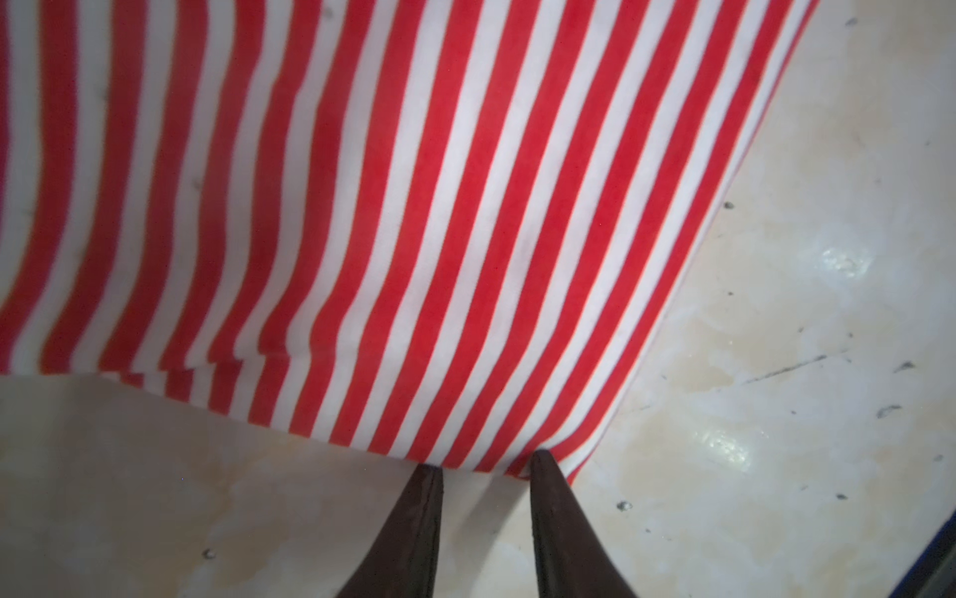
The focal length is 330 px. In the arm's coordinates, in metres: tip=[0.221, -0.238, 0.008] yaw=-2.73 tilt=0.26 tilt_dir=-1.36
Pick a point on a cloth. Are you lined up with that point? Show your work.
Cloth: at (356, 221)
Going straight down, the gripper lands at: (478, 477)
Gap right in the image ≈ -0.026 m
Gap up in the image ≈ 0.067 m
Image right, in the arm's axes = (cos(yaw), sin(yaw)) = (cos(-2.73), sin(-2.73)) = (-0.916, -0.400)
Image up, in the arm's axes = (-sin(yaw), cos(yaw)) = (0.400, -0.916)
Move = gap right × image right + gap up × image up = -0.026 × (-0.916, -0.400) + 0.067 × (0.400, -0.916) = (0.051, -0.051) m
New position = tip + move = (0.221, -0.238) + (0.051, -0.051) = (0.272, -0.289) m
Length of the move = √(0.051² + (-0.051)²) = 0.072 m
Lined up (within 0.02 m)? 0.072 ≥ 0.02, so no
